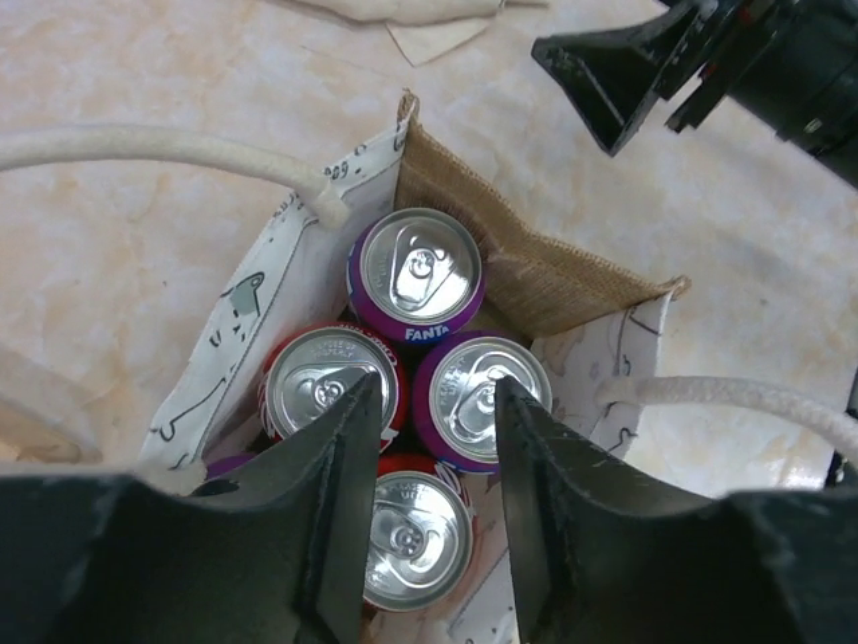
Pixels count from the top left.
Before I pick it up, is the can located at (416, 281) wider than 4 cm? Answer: Yes.
